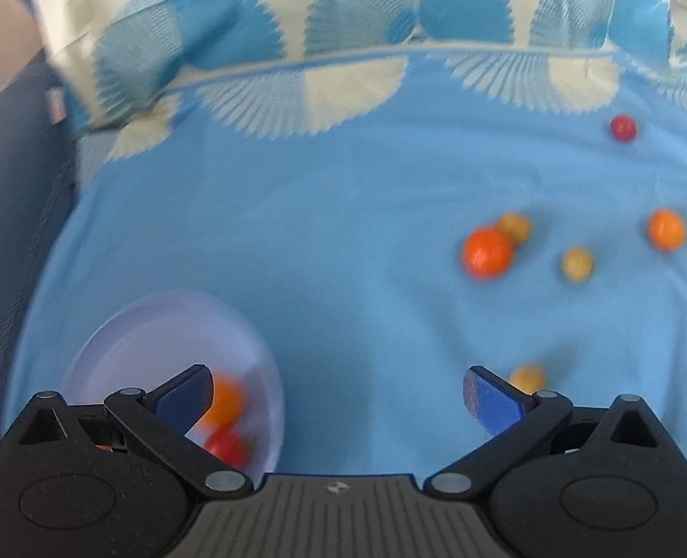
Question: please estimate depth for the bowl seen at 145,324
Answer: 10.8 in

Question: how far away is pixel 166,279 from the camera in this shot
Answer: 12.1 in

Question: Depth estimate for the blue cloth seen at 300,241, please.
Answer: 12.1 in

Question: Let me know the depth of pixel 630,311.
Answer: 9.1 in

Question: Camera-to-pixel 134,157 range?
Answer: 15.6 in

